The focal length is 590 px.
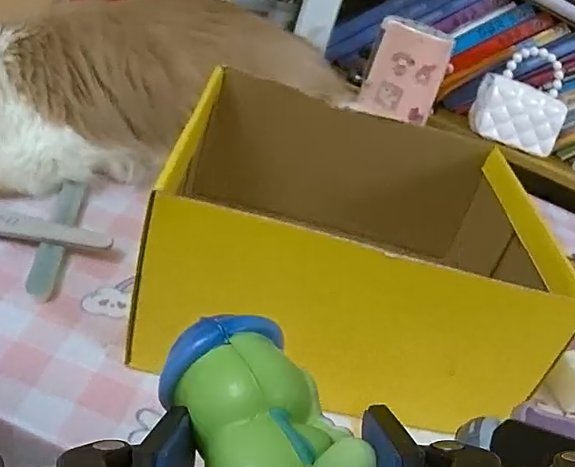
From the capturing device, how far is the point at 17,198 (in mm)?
437

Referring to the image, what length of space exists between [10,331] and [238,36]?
0.410 meters

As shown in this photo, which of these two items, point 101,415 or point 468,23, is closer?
point 101,415

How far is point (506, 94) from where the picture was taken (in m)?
0.741

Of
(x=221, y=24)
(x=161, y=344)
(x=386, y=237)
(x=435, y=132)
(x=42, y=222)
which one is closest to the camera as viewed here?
(x=161, y=344)

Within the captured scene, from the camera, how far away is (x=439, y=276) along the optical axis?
0.961ft

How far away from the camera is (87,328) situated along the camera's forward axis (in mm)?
345

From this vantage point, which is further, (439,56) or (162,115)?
(439,56)

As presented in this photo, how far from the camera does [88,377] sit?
31.4 cm

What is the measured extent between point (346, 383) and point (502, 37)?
62.8cm

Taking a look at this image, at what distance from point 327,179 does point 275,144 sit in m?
0.054

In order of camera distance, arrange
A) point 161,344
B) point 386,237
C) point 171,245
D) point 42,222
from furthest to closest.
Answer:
point 386,237, point 42,222, point 161,344, point 171,245

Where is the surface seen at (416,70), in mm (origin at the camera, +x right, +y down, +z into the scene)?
(141, -181, 627)

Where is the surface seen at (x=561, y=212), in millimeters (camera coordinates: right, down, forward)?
(376, -33, 751)

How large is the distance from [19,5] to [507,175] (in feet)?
1.996

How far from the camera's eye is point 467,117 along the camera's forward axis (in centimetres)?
82.2

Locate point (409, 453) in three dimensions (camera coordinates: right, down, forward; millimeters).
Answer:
(25, 44, 111)

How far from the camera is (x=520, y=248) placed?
401 mm

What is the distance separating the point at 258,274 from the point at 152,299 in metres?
0.057

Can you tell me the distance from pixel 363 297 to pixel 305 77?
376 millimetres

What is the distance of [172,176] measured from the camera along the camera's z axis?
0.299 m

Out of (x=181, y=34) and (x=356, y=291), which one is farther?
(x=181, y=34)

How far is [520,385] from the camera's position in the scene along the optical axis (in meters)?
0.330
